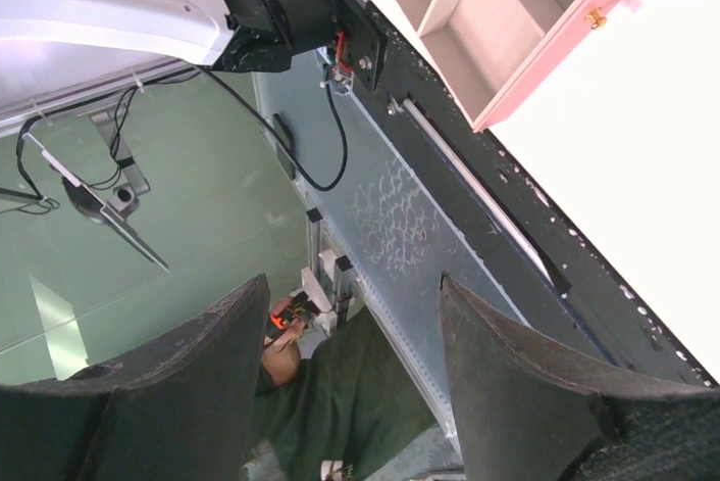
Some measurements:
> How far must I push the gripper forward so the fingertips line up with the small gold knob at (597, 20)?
~13.8 centimeters.
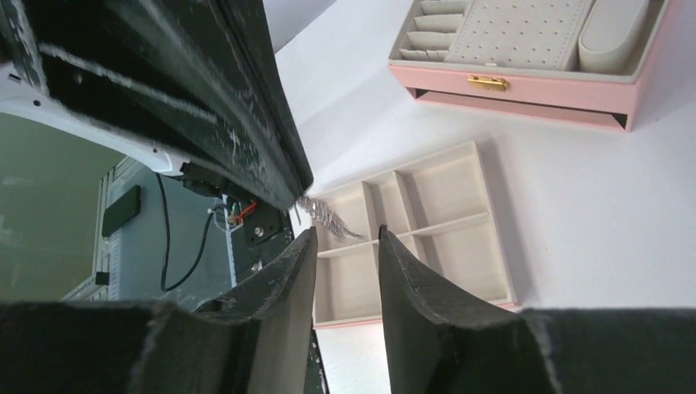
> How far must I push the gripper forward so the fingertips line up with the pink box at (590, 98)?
~16.5 centimeters.
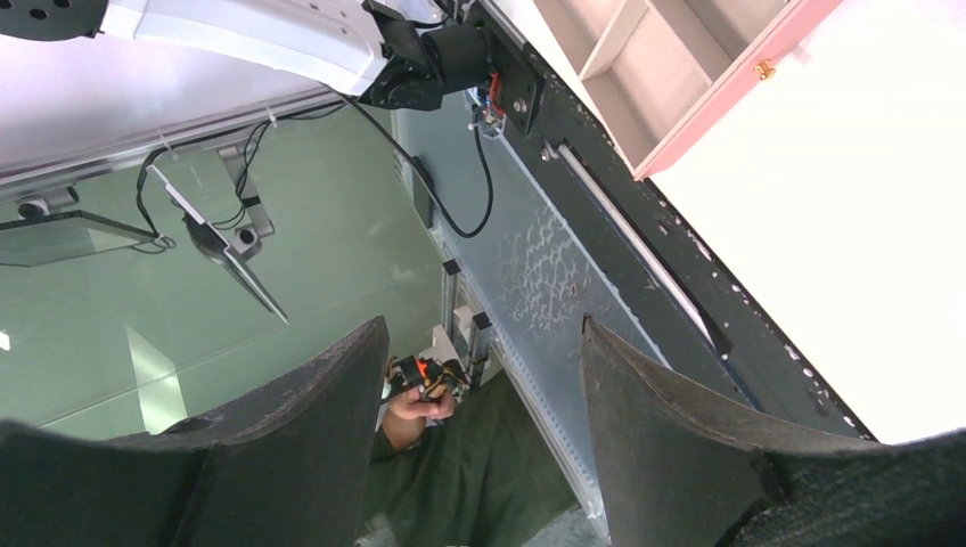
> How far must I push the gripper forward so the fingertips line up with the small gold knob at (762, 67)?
~15.2 centimeters.
